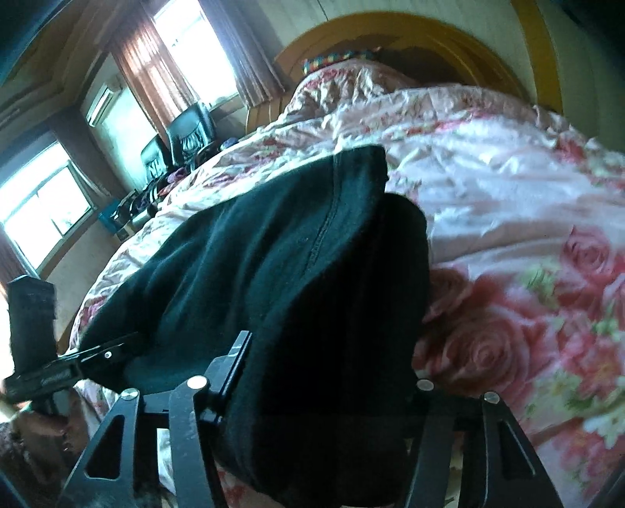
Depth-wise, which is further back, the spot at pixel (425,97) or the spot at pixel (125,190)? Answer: the spot at pixel (125,190)
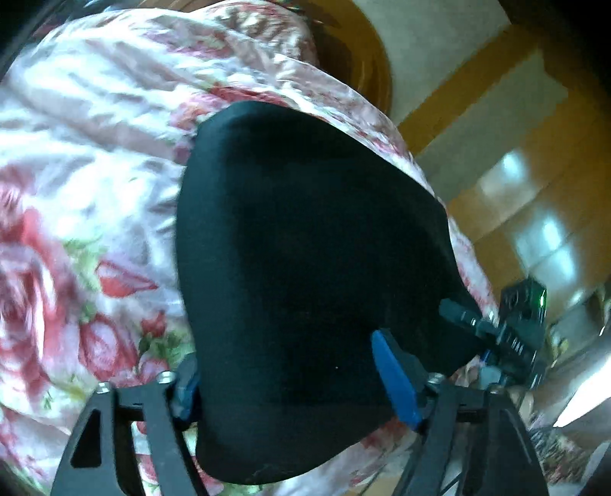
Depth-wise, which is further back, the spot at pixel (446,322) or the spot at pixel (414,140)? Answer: the spot at pixel (414,140)
